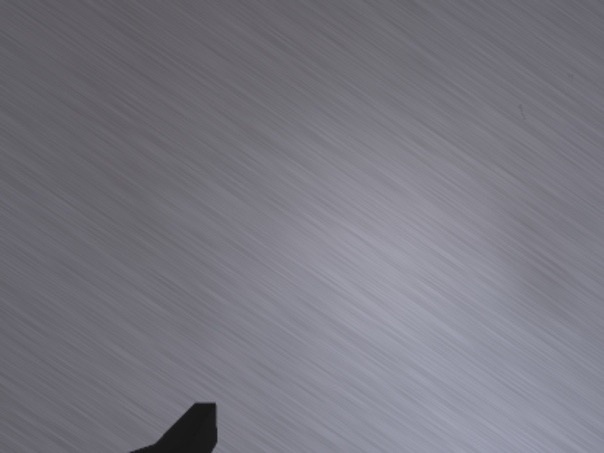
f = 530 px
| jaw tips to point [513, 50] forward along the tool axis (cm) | 2.9 |
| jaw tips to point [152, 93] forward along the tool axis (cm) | 2.7 |
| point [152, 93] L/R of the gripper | left |
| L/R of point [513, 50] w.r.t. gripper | right |
